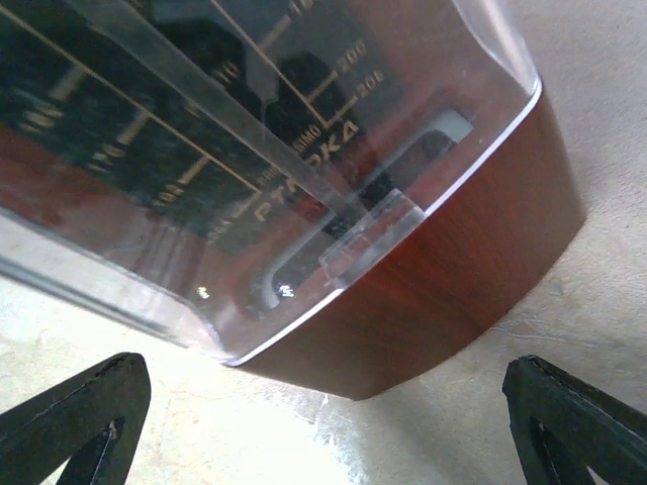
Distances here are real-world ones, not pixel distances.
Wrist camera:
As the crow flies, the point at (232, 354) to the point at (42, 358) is 8.1 inches.
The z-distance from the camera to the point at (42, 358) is 8.6 inches.
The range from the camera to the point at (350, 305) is 3.0 inches.
